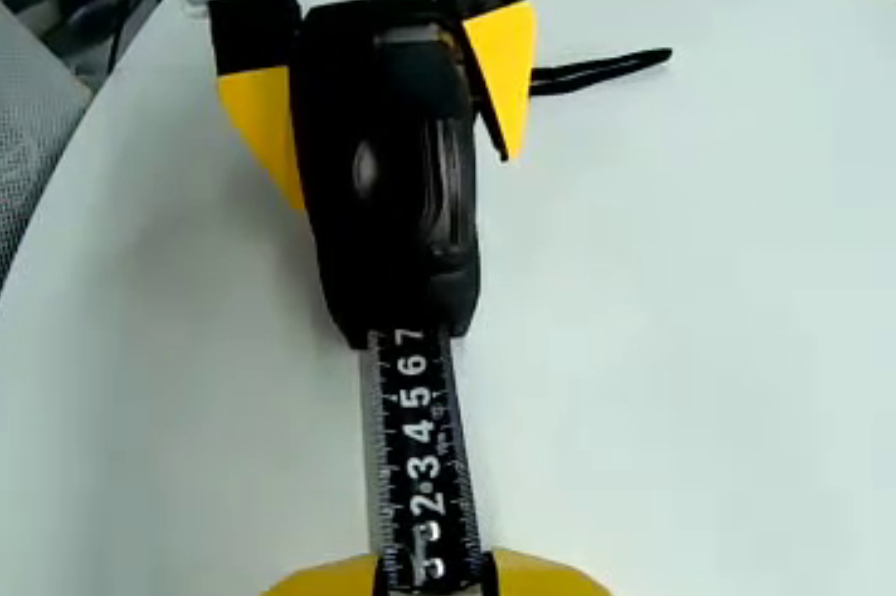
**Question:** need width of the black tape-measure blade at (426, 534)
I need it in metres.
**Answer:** Probably around 0.023 metres.

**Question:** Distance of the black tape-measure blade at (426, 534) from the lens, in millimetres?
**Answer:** It's about 117 millimetres away.

